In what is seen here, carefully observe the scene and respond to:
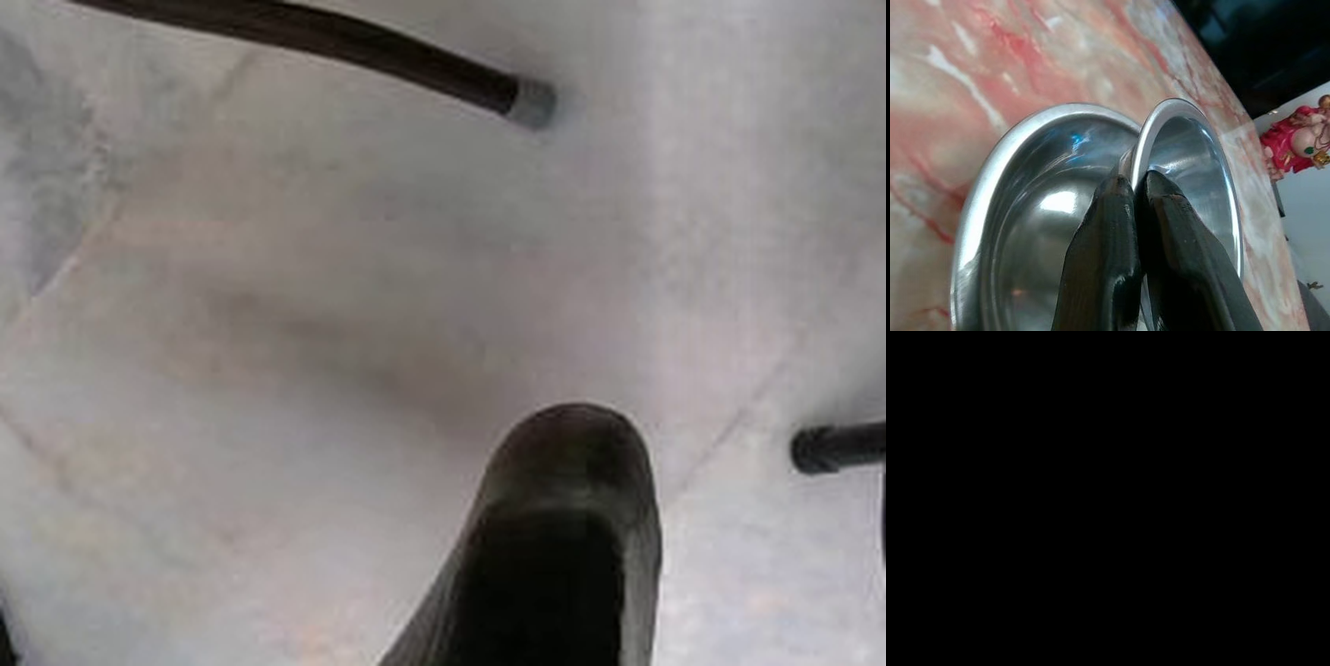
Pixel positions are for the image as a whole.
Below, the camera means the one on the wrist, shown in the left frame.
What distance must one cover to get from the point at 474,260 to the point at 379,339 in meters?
0.07

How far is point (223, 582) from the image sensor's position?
0.67 metres

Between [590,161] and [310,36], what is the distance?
0.17 m

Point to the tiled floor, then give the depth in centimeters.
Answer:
(259, 247), 69.1 centimeters

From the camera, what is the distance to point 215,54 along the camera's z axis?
0.71m

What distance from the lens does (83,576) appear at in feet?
2.22

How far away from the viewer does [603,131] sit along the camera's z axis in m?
0.68

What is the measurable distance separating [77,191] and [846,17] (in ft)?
1.39

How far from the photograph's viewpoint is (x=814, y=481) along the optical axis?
64.6 centimetres

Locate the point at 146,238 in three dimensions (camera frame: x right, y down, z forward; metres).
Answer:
(-0.152, -0.049, 0.698)

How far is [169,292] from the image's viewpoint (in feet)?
2.27

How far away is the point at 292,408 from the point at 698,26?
0.30 meters

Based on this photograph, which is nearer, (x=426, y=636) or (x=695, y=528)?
(x=426, y=636)

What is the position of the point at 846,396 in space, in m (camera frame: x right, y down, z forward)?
(0.215, 0.033, 0.651)

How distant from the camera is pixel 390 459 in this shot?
669mm

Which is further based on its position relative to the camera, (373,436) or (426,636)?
(373,436)

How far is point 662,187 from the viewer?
0.68m

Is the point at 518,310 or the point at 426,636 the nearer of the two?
the point at 426,636
